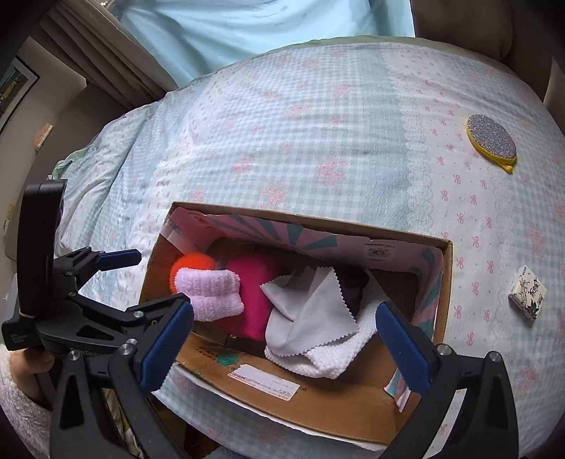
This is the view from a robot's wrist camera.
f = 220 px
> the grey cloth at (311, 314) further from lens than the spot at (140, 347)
yes
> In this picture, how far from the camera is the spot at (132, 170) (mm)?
613 mm
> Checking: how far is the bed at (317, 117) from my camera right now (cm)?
35 cm
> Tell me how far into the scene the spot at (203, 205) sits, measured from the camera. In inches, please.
9 in
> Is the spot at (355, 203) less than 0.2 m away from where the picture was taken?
no
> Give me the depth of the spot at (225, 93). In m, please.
0.53 m
